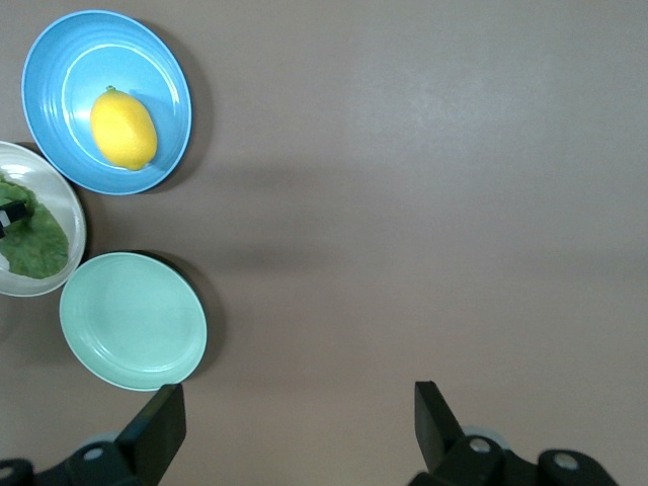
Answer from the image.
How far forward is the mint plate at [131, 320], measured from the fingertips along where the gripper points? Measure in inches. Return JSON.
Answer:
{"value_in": 14.0}
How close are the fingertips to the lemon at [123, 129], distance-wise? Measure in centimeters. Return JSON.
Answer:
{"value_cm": 36.4}
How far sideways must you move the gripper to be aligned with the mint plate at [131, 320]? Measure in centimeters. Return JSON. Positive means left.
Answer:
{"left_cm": 24.9}
